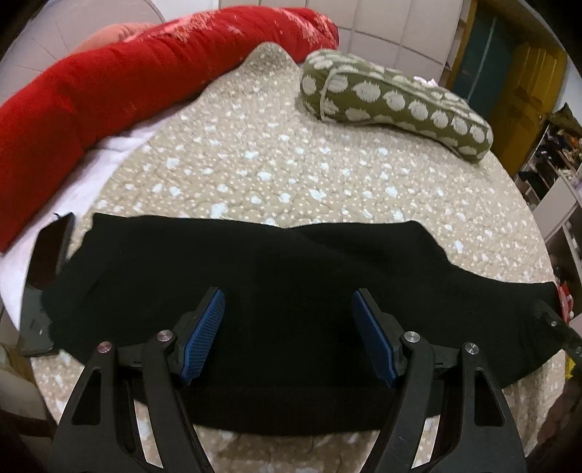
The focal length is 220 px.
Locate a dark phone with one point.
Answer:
[44, 276]

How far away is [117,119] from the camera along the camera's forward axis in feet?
0.77

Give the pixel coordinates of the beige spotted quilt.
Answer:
[272, 163]

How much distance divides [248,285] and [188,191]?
12.9cm

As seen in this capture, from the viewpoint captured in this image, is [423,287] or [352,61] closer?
[423,287]

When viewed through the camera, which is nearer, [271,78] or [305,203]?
[305,203]

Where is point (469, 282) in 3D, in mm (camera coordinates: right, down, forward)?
(159, 39, 146)

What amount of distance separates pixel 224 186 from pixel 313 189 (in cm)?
8.8

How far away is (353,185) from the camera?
0.772 feet

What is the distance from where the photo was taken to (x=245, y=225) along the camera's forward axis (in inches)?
6.19

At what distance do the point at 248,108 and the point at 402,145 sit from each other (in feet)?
0.88

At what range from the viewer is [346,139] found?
0.975 feet

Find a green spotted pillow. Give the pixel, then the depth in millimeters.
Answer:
[393, 102], 276 millimeters

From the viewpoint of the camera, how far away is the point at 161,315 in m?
0.12

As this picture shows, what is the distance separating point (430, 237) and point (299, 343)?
5.46 inches

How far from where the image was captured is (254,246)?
14.4cm

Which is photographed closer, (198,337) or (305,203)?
(198,337)

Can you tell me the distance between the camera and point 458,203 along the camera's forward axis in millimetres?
246

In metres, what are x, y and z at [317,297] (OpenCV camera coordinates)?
(0.017, 0.035, 0.127)

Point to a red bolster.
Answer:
[109,83]

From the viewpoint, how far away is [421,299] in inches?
5.20
